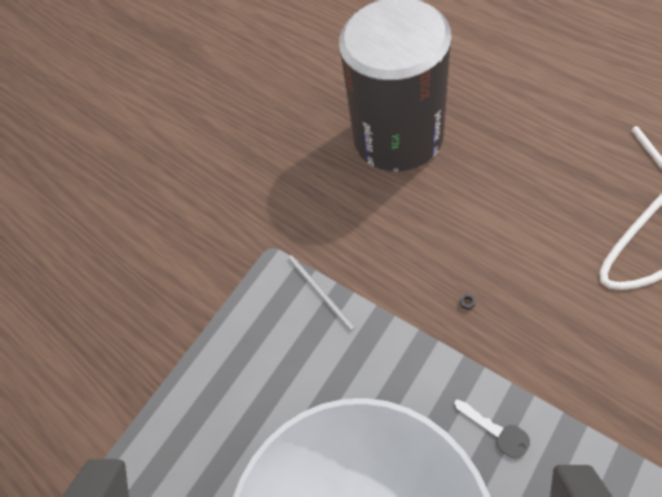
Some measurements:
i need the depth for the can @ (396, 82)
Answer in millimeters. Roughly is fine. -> About 361 mm.
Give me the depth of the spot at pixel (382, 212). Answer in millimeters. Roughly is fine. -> About 438 mm.
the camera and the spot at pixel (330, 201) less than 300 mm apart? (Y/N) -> N.
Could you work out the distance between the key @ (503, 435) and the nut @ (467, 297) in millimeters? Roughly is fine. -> About 94 mm.
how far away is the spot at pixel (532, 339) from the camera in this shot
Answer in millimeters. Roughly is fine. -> About 377 mm.
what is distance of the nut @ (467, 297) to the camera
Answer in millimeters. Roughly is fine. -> About 393 mm.
